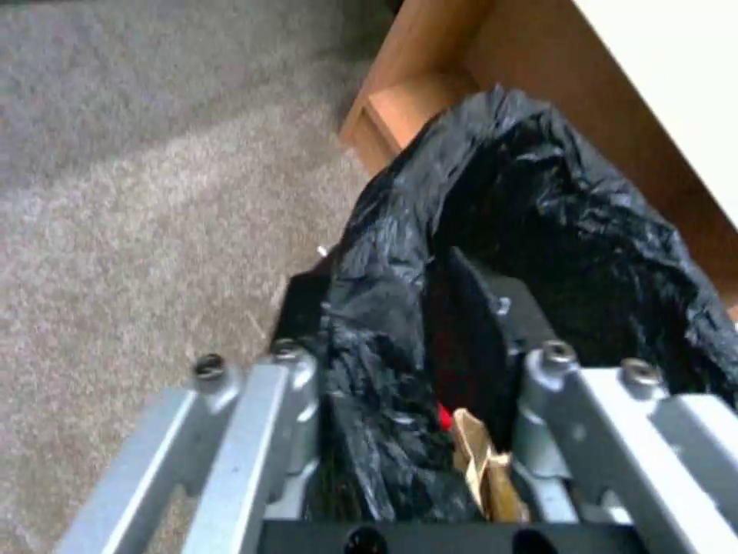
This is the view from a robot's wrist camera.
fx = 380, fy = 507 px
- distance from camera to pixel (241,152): 17 inches
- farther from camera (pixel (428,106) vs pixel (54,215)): Pixel (428,106)
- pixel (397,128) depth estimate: 19 inches
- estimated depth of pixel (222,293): 14 inches
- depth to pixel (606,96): 22 inches
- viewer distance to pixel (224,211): 15 inches
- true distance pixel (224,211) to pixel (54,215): 5 inches
